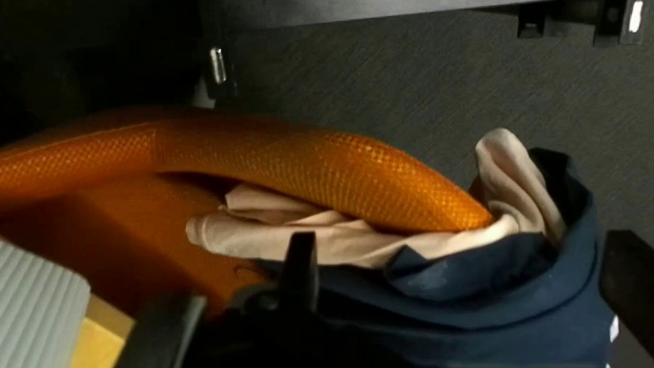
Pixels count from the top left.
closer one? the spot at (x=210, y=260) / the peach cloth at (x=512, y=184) peach cloth at (x=512, y=184)
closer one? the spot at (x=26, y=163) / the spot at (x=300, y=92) spot at (x=26, y=163)
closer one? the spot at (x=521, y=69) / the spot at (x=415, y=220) spot at (x=415, y=220)
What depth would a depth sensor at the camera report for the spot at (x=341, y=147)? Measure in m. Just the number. 0.35
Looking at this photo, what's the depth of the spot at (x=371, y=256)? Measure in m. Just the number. 0.37
